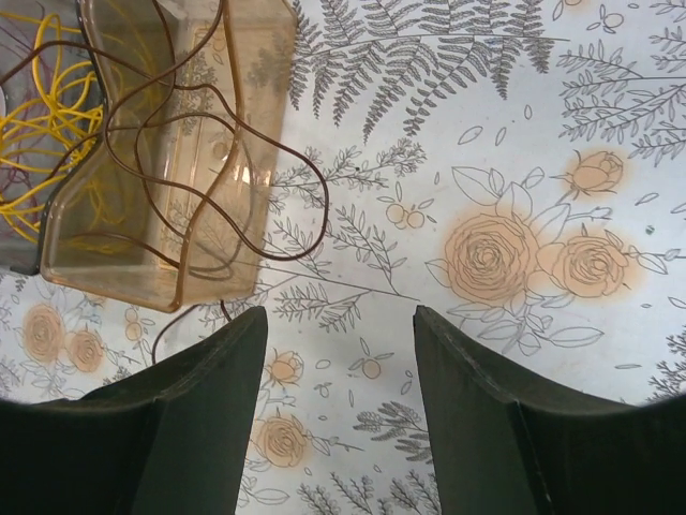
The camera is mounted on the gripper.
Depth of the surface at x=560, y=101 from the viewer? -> 18.2cm
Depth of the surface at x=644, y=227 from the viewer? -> 17.1cm
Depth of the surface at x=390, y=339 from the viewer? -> 20.4cm
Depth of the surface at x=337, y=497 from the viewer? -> 21.2cm
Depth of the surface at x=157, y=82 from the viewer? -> 23.7cm
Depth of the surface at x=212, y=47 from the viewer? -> 24.2cm
